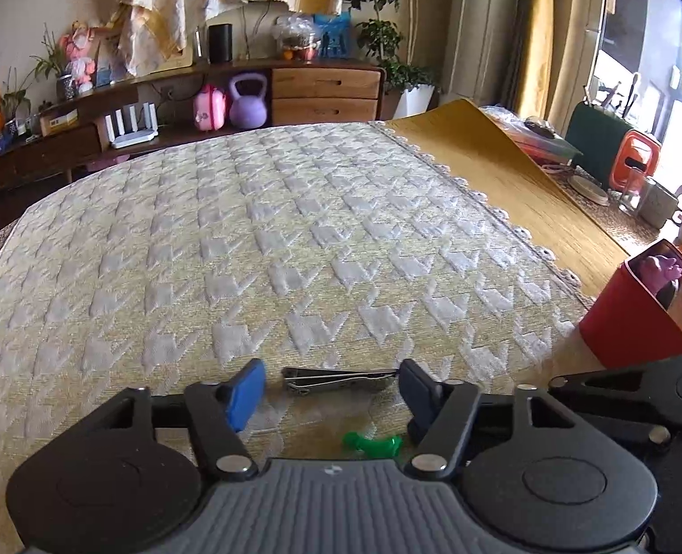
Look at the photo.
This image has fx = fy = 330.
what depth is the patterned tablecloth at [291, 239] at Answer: That's 25.2 centimetres.
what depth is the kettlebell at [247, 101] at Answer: That's 130.8 centimetres.
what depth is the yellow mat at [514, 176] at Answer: That's 41.2 centimetres.
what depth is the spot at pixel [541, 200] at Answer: That's 36.7 centimetres.
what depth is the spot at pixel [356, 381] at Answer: That's 16.0 centimetres.
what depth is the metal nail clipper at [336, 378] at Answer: That's 15.8 centimetres.
